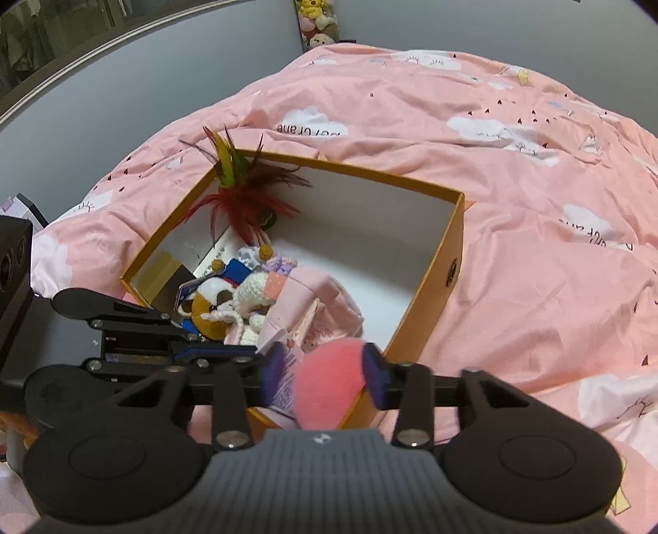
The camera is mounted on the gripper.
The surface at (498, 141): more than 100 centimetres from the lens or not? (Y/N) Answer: N
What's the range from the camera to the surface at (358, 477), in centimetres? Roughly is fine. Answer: About 4 centimetres
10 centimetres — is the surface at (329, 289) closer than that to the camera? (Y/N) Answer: N
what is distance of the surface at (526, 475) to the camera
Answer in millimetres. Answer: About 37 millimetres
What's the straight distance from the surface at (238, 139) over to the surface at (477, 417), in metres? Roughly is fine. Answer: About 0.59 metres
